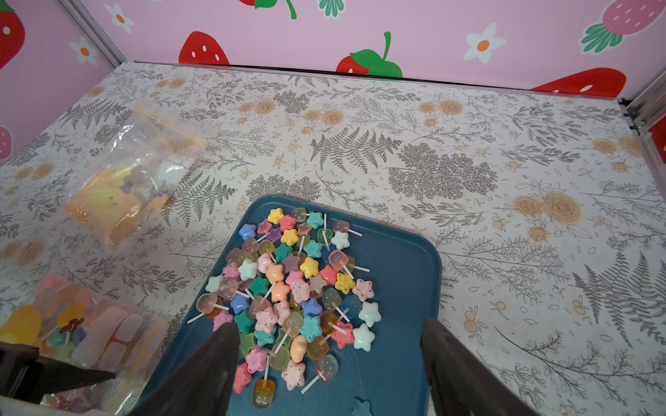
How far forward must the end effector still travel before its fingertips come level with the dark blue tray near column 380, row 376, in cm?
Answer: About 7.7 cm
